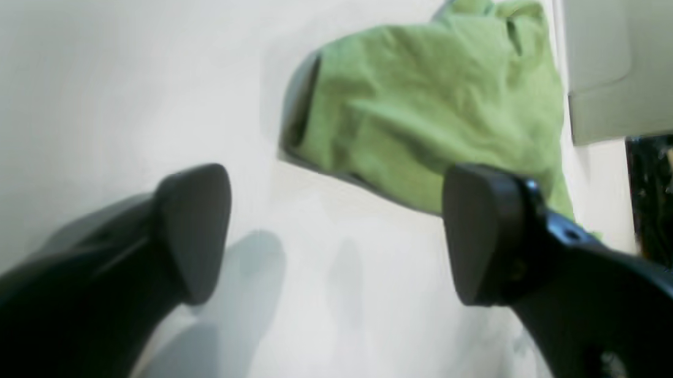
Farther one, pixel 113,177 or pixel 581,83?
Pixel 581,83

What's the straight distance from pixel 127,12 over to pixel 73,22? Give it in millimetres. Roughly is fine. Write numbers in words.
Eighteen millimetres

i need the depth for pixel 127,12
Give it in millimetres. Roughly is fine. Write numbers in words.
One hundred twenty-two millimetres

